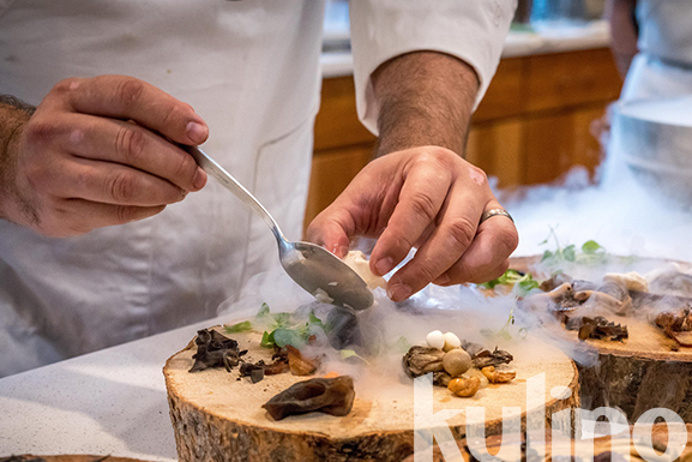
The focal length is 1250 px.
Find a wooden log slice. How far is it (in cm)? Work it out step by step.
Location: (325, 441)
Opposite edges: (178, 444), (577, 405)
Span in pixels = sqrt((577 - 178)^2 + (444 - 405)^2) = 401 px
Actual span ≈ 23.4 cm
Depth = focal length * actual span / span in pixels = 1250 * 23.4 / 401 = 72.9 cm
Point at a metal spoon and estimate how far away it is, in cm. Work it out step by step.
Location: (298, 252)
Opposite edges: (185, 147), (362, 310)
Span in pixels = sqrt((362 - 185)^2 + (310 - 147)^2) = 241 px
Actual span ≈ 16.0 cm
Depth = focal length * actual span / span in pixels = 1250 * 16.0 / 241 = 83.0 cm
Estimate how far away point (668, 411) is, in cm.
84.6
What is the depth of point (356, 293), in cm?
83.6
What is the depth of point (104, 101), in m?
0.723
